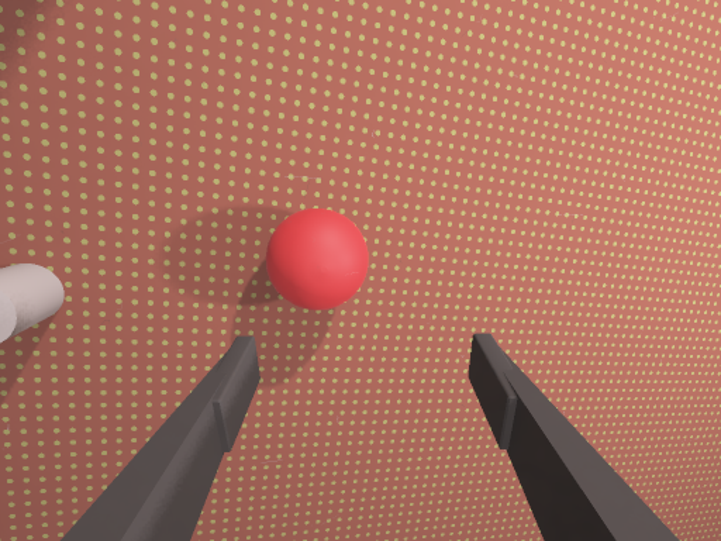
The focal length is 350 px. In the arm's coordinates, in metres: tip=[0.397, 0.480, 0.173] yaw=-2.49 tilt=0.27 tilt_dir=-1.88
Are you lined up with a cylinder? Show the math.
Cylinder: pixel (27, 297)
Where the gripper would land: (329, 291)
Offset right in the image: about -0.169 m
Offset up in the image: about 0.001 m
Image right, in the arm's axes = (cos(yaw), sin(yaw)) = (cos(-2.49), sin(-2.49)) = (-0.795, -0.606)
Image up, in the arm's axes = (-sin(yaw), cos(yaw)) = (0.606, -0.795)
Move = offset right * image right + offset up * image up = -0.169 * (-0.795, -0.606) + 0.001 * (0.606, -0.795) = (0.135, 0.102) m
Target = tip + move = (0.397, 0.480) + (0.135, 0.102) = (0.532, 0.582) m
Length of the move = sqrt(0.135^2 + 0.102^2) = 0.169 m
Lined up (within 0.02 m)? 0.169 >= 0.02, so no
